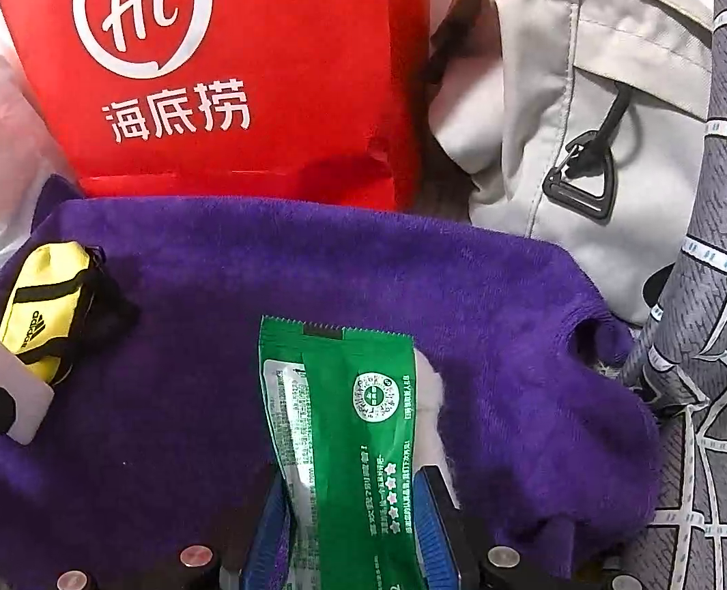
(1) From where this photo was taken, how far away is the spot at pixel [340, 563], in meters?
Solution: 0.093 meters
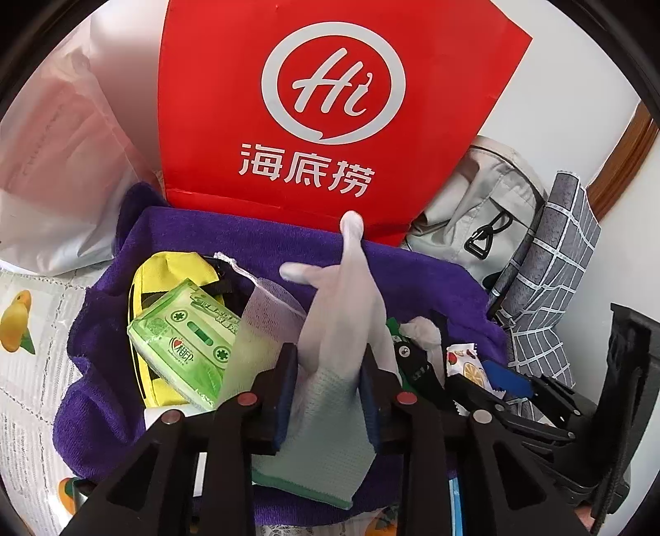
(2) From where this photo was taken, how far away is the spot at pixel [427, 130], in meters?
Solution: 0.140 meters
